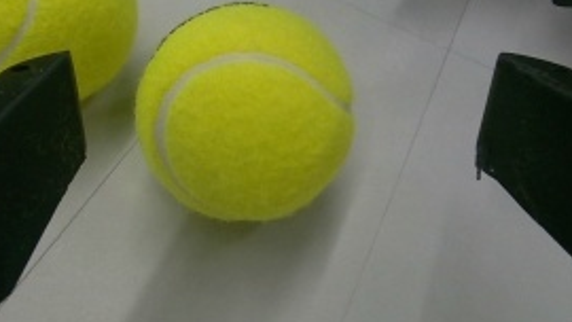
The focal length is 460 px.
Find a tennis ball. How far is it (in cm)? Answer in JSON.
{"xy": [246, 126], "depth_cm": 11.4}
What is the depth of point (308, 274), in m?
0.151
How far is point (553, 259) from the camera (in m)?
0.163
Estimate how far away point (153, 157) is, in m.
0.130
